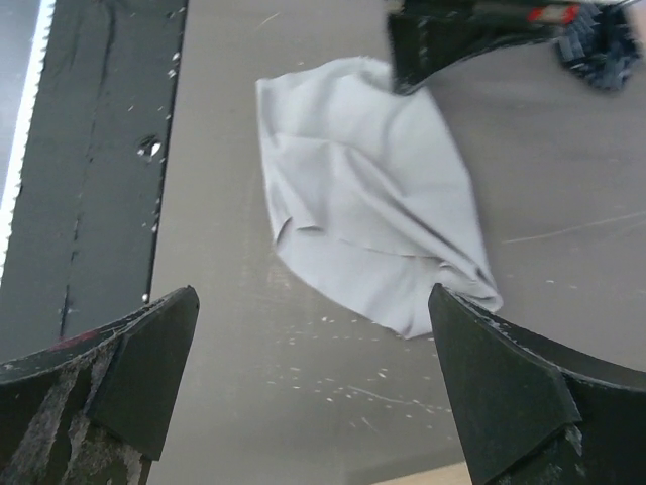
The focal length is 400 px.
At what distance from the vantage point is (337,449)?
0.275 m

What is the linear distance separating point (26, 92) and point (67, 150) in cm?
6.6

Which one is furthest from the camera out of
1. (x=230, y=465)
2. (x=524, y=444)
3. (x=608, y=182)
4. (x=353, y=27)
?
(x=353, y=27)

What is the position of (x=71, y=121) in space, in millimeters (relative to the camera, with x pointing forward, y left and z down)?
(321, 206, -102)

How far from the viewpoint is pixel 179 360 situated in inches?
5.22

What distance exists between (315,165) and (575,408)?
0.265 metres

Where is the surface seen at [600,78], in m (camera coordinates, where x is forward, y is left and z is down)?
(0.303, -0.215, -0.130)

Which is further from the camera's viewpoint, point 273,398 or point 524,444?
point 273,398

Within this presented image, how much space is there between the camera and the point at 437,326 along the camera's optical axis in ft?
0.470

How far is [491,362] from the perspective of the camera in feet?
0.327

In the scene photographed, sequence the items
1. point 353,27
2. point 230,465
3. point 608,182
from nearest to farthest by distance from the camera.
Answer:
point 230,465
point 608,182
point 353,27

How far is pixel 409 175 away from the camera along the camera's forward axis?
0.306 m

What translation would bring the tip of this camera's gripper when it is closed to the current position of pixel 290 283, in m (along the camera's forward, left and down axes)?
(0.147, 0.021, 0.008)

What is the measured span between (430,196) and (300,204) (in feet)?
0.328

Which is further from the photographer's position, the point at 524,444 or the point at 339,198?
the point at 339,198

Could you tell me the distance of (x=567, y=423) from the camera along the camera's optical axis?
7.0 centimetres

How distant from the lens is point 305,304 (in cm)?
29.3

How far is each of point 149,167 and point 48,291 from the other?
12.1cm

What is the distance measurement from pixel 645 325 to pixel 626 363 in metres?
0.031

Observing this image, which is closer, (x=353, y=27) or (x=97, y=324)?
(x=97, y=324)

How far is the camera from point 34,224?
0.306m

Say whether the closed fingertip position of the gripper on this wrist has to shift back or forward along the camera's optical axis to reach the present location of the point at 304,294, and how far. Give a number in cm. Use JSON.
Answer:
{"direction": "forward", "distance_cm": 14.5}

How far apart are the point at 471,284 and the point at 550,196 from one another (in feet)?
0.303

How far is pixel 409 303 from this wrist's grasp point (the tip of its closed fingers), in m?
0.157

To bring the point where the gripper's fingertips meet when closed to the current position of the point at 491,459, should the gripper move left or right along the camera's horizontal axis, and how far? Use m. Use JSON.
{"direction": "right", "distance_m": 0.047}

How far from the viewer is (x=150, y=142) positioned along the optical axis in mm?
319

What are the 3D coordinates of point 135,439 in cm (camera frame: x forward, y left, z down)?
(10.1, 4.8, 5.0)
